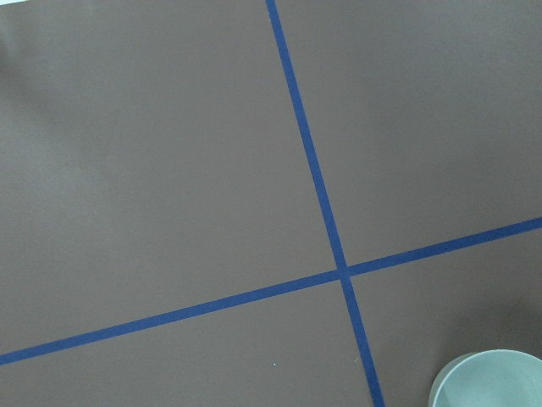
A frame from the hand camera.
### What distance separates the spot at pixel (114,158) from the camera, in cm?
41.9 centimeters

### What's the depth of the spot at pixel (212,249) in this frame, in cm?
39.6 centimeters

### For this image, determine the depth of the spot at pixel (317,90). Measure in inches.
16.2 inches

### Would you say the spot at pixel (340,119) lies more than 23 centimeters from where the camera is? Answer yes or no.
yes

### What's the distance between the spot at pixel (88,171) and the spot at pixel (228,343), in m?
0.232 meters

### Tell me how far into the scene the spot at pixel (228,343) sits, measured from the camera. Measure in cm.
38.2 centimeters

